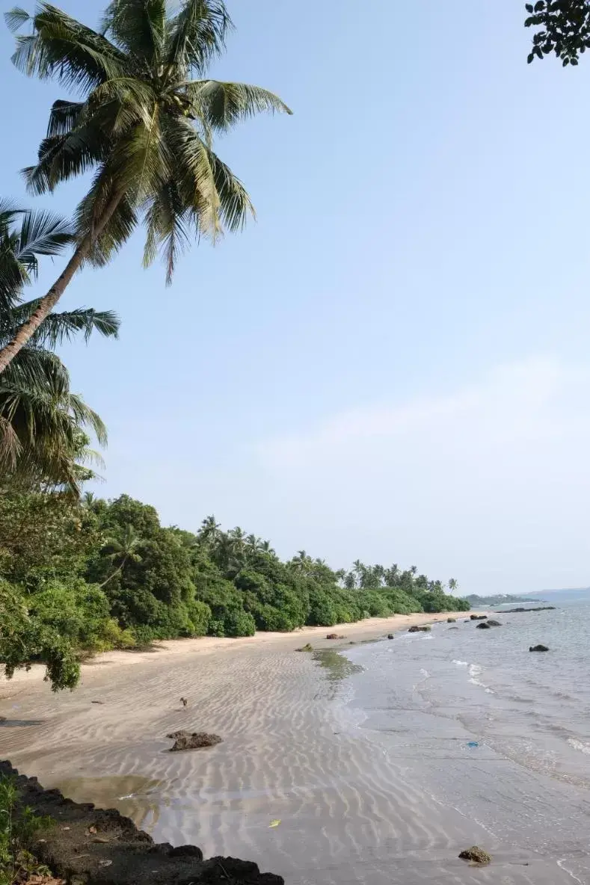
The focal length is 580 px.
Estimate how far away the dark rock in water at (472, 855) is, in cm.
669.5
